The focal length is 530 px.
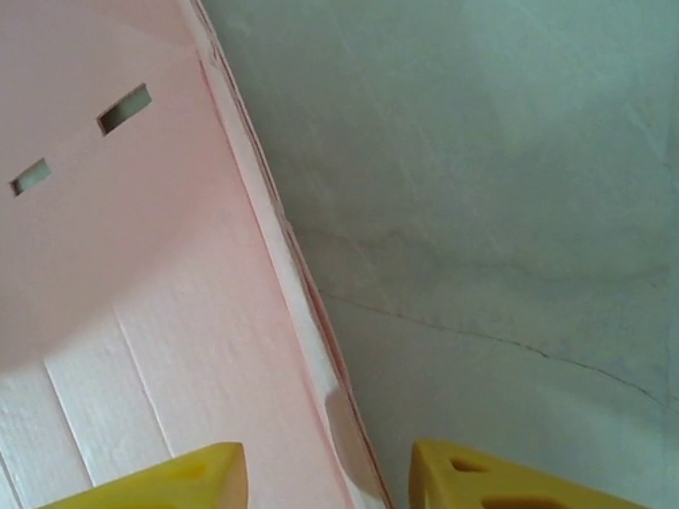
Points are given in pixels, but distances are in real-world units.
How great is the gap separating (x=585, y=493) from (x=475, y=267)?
5.0cm

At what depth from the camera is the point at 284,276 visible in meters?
0.12

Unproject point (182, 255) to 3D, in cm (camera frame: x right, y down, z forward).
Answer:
(-4.1, 0.0, 13.6)

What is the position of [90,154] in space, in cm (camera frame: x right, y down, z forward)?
(-6.9, -2.8, 14.4)

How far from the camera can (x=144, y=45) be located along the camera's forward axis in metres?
0.13

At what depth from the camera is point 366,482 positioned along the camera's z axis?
12.3 centimetres

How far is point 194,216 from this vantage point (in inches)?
5.23

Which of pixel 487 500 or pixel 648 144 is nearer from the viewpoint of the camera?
pixel 487 500

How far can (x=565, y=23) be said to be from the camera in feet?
0.32

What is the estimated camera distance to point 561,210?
10.3 centimetres

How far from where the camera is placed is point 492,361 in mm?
112

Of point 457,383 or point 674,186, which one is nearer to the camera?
point 674,186

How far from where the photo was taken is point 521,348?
0.360ft

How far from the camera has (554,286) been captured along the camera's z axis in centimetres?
10.5

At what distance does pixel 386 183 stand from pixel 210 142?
45mm

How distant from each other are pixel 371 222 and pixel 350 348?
0.099ft

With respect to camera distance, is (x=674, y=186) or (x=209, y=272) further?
(x=209, y=272)

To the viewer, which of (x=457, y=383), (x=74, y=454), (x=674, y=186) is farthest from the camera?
(x=74, y=454)

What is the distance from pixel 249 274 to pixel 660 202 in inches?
3.42

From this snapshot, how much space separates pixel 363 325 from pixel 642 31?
3.03 inches

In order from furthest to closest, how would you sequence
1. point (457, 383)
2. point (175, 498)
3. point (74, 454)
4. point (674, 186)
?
1. point (74, 454)
2. point (457, 383)
3. point (674, 186)
4. point (175, 498)

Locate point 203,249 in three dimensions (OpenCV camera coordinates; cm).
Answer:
(-3.5, -0.1, 13.3)

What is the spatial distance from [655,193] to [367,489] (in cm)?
8.7
